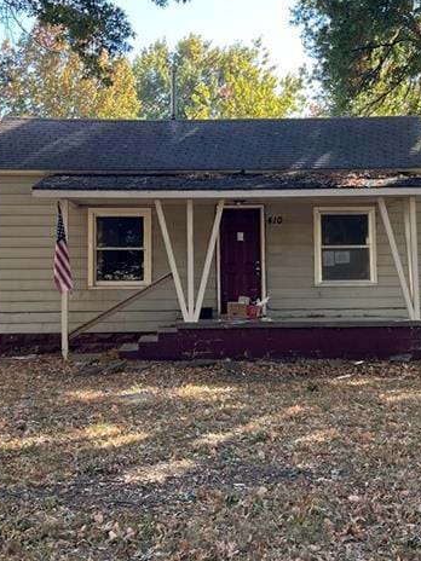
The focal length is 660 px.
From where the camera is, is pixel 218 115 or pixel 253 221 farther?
pixel 218 115

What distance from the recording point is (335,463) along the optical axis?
5113 mm

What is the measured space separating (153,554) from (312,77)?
13.5 m

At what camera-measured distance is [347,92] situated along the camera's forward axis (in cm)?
1339

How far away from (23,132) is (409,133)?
284 inches

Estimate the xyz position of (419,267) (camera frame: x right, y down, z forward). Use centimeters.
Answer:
(355, -22, 1119)

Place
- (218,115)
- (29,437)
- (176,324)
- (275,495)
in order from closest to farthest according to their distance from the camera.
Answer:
(275,495), (29,437), (176,324), (218,115)

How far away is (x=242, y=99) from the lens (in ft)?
83.9

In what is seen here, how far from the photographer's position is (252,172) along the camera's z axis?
11305 mm

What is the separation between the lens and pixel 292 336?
10.2 m

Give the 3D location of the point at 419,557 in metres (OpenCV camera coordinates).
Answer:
(1.08, 1.42, 3.50)

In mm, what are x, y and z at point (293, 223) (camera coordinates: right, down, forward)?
(1444, -1004, 11461)

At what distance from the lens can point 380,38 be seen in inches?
457

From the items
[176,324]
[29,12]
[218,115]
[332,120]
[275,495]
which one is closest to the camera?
[275,495]

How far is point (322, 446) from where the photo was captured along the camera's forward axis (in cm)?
559

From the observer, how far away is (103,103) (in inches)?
1187

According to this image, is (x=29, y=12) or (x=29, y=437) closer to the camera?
(x=29, y=437)

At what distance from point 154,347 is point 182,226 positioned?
2368 mm

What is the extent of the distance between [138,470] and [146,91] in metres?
46.0

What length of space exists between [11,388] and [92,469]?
12.1 ft

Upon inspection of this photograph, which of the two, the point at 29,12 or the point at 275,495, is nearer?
the point at 275,495

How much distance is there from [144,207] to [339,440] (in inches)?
263

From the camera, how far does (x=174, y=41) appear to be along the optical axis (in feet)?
152
